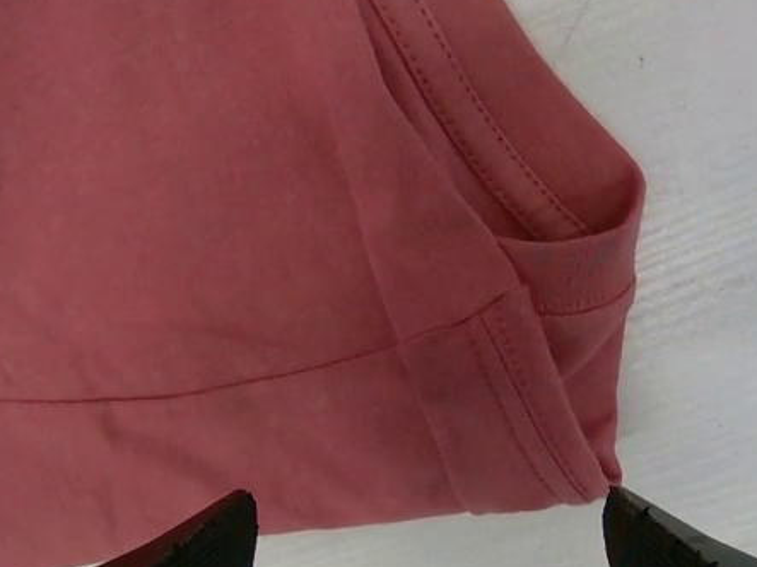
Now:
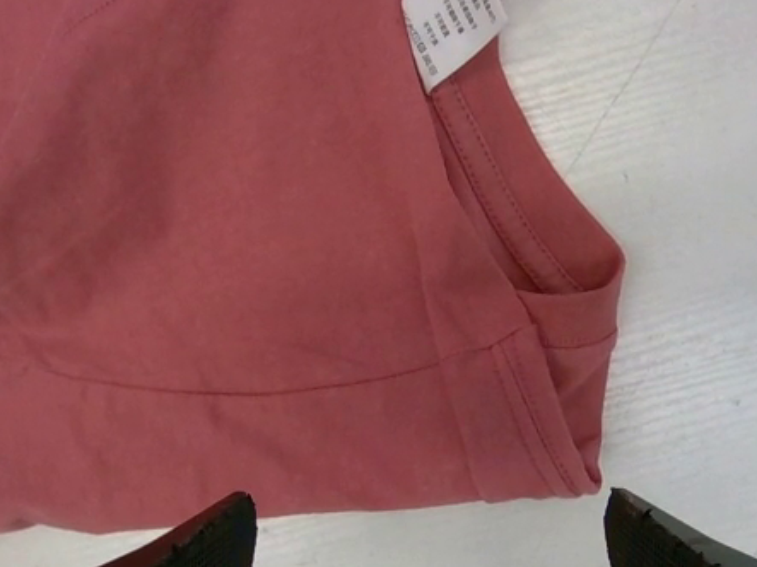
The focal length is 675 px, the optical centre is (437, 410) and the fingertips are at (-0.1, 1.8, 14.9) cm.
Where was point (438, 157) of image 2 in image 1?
[366, 48]
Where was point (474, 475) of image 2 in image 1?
[454, 483]
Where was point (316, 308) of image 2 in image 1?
[223, 278]
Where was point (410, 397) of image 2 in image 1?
[364, 388]
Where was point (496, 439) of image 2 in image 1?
[481, 438]
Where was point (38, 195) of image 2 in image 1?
out of view
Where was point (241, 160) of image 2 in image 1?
[78, 71]
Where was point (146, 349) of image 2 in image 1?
[1, 349]
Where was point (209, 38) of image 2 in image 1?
out of view
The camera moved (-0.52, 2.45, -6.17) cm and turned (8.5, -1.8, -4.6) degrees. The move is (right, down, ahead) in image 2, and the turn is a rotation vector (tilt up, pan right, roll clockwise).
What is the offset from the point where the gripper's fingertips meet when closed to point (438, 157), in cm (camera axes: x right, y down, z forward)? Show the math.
Match in image 1: (366, 48)
Lens distortion: small
Without the rotation = (366, 48) rotated by (-8.5, 1.8, 4.6) degrees = (415, 165)
Disparity in x = 415 - 438 = -23 px
Pixels from centre = 415 - 437 = -22 px
Depth = (focal length · move right - pixels from centre · move ahead) / disparity = (675 · (-0.52) - (-22) · (-6.17)) / (-23) = (-351 - 135.74) / (-23) = -486.74 / (-23) = 21.2 cm
Right of the camera = (x - centre x) · depth / focal length = (438 - 437) · 21.2 / 675 = 0.0 cm
Down from the camera = (y - centre y) · depth / focal length = (157 - 410) · 21.2 / 675 = -7.9 cm
From the fingertips = (right, down, depth) - fingertips = (0.0, -7.9, 21.2) - (-0.1, 1.8, 14.9) = (0.1, -9.7, 6.3) cm
If I closed now, would that point be between the fingertips? no
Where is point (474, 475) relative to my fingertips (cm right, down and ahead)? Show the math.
Match in image 1: (454, 483)
Lens distortion: small
Without the rotation = (454, 483) rotated by (-8.5, 1.8, 4.6) degrees = (466, 589)
Disparity in y = 589 - 475 = 114 px
Pixels from centre = 589 - 410 = 179 px
Depth = (focal length · move down - pixels from centre · move ahead) / disparity = (675 · 2.45 - 179 · (-6.17)) / 114 = (1653.75 - (-1104.43)) / 114 = 2758.18 / 114 = 24.2 cm
Right of the camera = (x - centre x) · depth / focal length = (474 - 437) · 24.2 / 675 = 1.3 cm
Down from the camera = (y - centre y) · depth / focal length = (475 - 410) · 24.2 / 675 = 2.3 cm
From the fingertips = (right, down, depth) - fingertips = (1.3, 2.3, 24.2) - (-0.1, 1.8, 14.9) = (1.4, 0.5, 9.3) cm
If I closed now, would that point be between the fingertips? no
